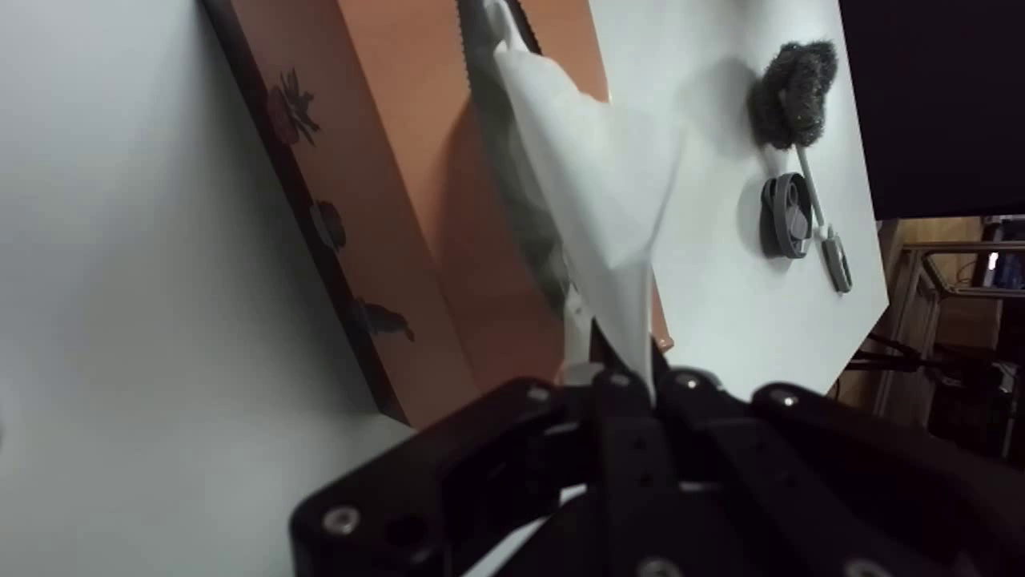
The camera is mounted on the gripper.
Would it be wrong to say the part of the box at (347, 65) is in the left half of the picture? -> no
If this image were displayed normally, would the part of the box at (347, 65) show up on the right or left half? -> left
